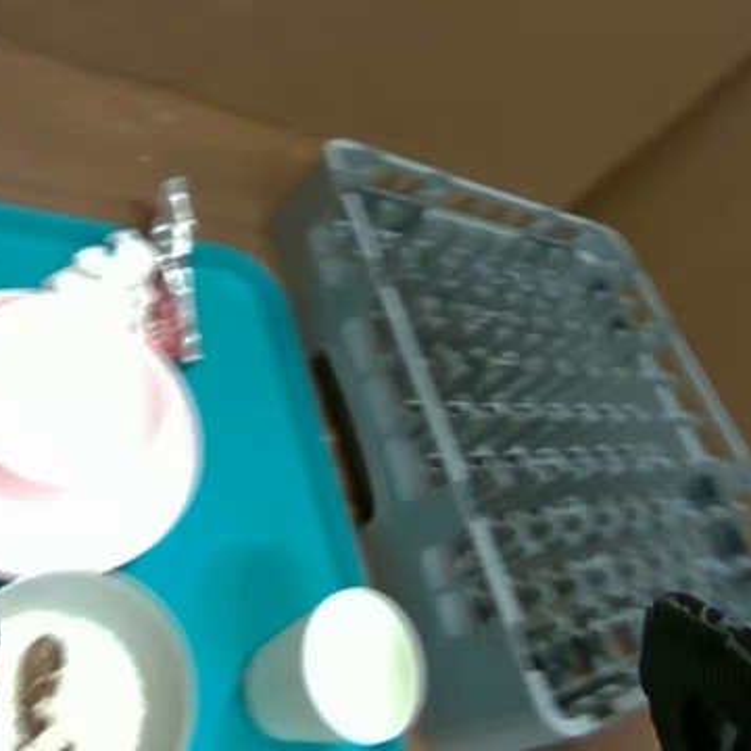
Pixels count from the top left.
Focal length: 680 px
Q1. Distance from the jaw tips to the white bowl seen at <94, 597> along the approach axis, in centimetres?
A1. 19.6

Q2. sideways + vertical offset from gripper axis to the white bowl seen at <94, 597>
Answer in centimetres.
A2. left 11.8, then down 18.8

